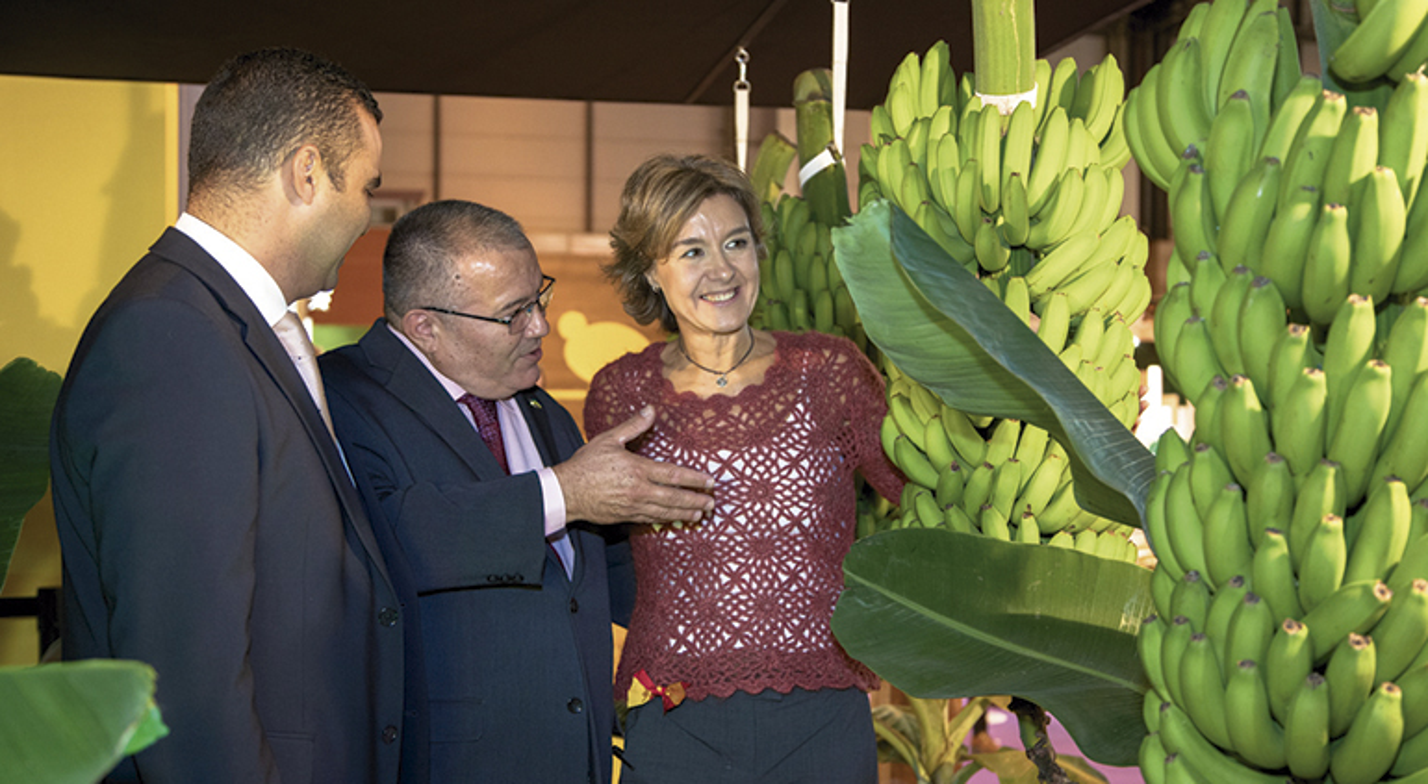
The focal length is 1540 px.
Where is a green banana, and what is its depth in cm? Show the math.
Pixel: (1362, 427)
Edges: (1349, 503), (1377, 360)
Size in pixels = √((1377 − 1349)² + (503 − 360)²) = 146 px
Real size ≈ 14.2 cm
Distance from the camera = focal length × real size ÷ size in pixels = 1540 × 14.2 ÷ 146 = 149.8 cm
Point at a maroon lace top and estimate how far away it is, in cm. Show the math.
Pixel: (759, 518)
Edges: (722, 695), (781, 332)
Size in pixels = √((781 − 722)² + (695 − 332)²) = 368 px
Real size ≈ 57.1 cm
Distance from the camera = focal length × real size ÷ size in pixels = 1540 × 57.1 ÷ 368 = 239.0 cm
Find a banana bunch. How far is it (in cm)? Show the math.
Pixel: (1033, 265)
Edges: (1022, 540), (1037, 65)
Size in pixels = √((1037 − 1022)² + (540 − 65)²) = 475 px
Real size ≈ 70.6 cm
Distance from the camera = focal length × real size ÷ size in pixels = 1540 × 70.6 ÷ 475 = 228.9 cm
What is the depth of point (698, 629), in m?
2.346
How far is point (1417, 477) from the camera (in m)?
1.520
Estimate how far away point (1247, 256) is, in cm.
159.0
